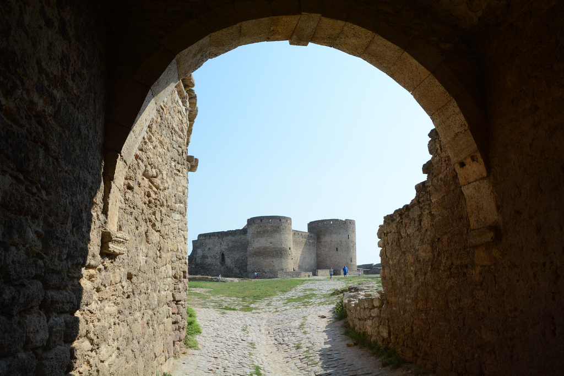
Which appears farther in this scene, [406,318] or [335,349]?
[335,349]

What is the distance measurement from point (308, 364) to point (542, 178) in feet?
14.5

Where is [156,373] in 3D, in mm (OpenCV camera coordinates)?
(-1450, 2139, 4414)

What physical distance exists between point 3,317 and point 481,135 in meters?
3.85

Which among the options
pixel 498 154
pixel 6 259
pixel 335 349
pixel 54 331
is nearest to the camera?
pixel 6 259

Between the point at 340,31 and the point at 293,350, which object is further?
the point at 293,350

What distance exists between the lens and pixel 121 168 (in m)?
3.14

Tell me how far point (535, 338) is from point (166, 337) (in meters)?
4.09

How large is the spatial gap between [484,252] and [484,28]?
7.21 feet

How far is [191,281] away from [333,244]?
16.4 m

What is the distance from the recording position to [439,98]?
12.7 ft

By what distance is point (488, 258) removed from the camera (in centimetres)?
348

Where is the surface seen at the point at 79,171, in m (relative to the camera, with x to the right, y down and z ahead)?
(-1.32, -0.11, 2.50)

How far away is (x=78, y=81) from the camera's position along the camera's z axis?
8.30 feet

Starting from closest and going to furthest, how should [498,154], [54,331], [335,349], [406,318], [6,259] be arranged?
1. [6,259]
2. [54,331]
3. [498,154]
4. [406,318]
5. [335,349]

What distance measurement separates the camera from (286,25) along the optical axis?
379 centimetres

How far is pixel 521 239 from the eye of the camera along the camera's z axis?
10.3 ft

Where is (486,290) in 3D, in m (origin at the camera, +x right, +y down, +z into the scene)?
(1.85, 0.93, 3.48)

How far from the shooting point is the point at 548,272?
2877 millimetres

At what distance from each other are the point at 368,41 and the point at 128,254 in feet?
10.4

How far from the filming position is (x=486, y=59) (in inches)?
148

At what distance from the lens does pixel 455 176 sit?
4137 millimetres

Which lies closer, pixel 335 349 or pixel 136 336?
pixel 136 336
